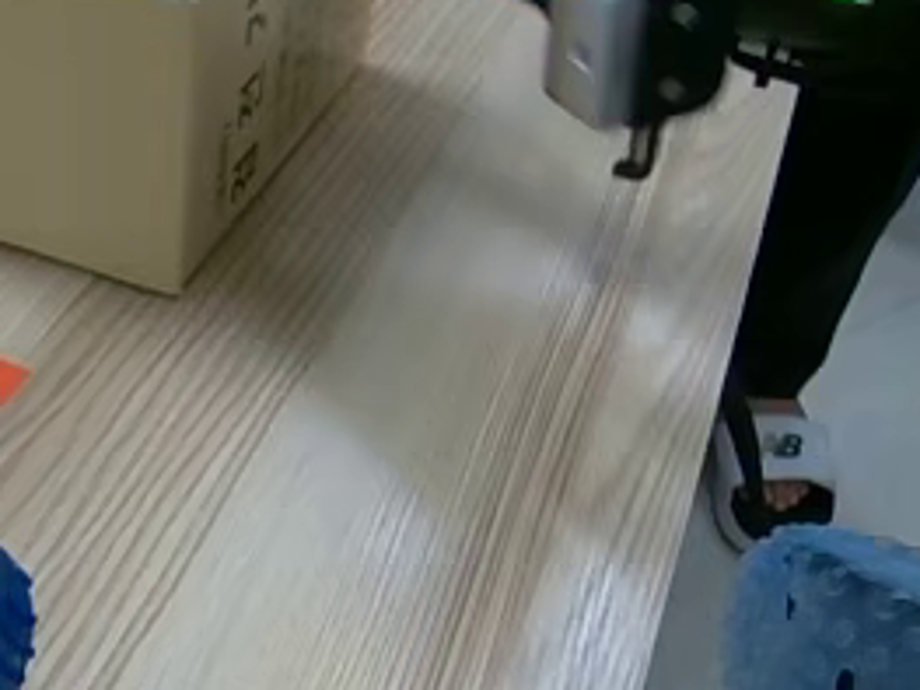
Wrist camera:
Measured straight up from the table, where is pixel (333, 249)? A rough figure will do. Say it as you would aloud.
Zero centimetres
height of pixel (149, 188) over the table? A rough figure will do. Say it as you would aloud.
Four centimetres
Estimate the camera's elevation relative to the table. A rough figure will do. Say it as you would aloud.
Twenty-eight centimetres
